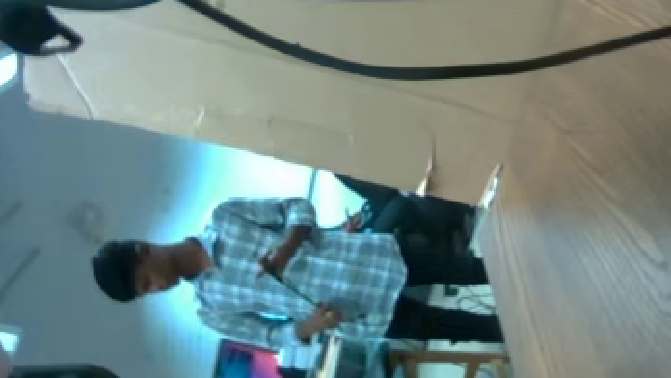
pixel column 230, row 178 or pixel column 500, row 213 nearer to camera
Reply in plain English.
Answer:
Pixel column 500, row 213 is nearer the lens.
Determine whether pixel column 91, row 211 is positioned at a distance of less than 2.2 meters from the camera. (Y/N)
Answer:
N
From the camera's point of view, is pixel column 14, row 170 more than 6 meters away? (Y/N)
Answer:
N
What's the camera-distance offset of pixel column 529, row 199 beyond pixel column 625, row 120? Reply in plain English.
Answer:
0.21 meters behind.
